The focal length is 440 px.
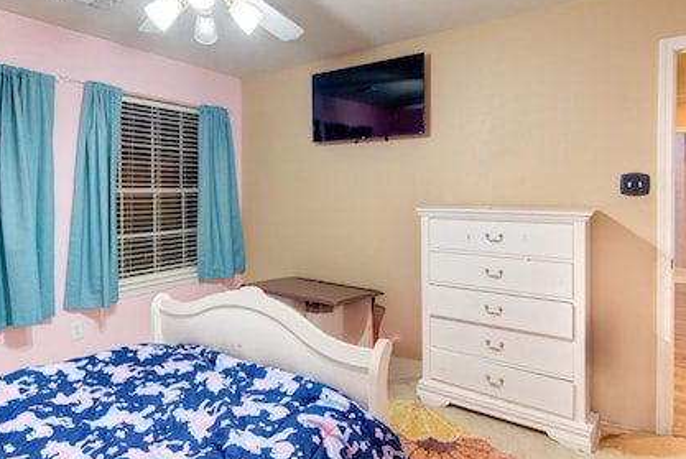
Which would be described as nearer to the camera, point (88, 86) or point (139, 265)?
point (88, 86)

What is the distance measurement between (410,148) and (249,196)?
1639mm

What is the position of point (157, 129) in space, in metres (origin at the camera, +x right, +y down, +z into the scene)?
(-1.54, -0.83, 3.42)

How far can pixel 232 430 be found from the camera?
1.42 meters

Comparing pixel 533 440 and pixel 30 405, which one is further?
pixel 533 440

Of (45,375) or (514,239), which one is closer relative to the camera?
(45,375)

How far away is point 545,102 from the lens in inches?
109

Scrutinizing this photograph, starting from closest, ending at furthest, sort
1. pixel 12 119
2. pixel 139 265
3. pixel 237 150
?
pixel 12 119 → pixel 139 265 → pixel 237 150

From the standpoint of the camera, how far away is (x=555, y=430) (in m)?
2.52

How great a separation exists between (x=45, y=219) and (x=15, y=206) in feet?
0.70

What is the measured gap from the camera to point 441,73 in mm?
3061

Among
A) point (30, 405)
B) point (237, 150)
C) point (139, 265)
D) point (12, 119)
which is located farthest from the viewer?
point (237, 150)

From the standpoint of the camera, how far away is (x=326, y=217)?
364 centimetres

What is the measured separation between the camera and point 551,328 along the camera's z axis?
2488 millimetres

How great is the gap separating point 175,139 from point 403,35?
2.00 meters

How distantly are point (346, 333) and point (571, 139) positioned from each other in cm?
193

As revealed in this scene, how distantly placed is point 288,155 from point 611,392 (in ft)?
9.00

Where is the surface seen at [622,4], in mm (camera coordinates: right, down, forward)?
(1499, -1235, 2530)

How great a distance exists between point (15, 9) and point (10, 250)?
143cm

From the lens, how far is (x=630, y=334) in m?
2.65

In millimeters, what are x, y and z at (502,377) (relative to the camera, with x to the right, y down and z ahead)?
(876, 826, 2649)

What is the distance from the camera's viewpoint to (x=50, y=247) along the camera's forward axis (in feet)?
8.61

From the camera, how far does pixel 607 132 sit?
103 inches
